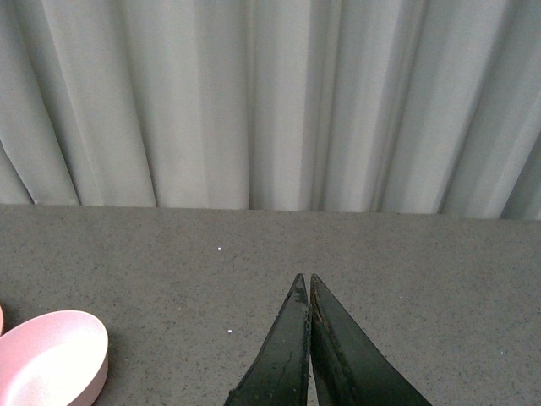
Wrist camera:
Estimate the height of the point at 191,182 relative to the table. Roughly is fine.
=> 52mm
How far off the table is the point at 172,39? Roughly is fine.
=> 288mm
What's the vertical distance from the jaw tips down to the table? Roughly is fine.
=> 274mm
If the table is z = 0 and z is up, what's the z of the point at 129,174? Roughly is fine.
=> 71mm
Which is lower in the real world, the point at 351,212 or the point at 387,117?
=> The point at 351,212
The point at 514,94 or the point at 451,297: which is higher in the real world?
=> The point at 514,94
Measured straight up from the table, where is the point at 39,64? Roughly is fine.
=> 247mm
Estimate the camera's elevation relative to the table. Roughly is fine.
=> 347mm
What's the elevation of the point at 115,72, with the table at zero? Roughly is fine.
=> 242mm
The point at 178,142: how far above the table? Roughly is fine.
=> 130mm
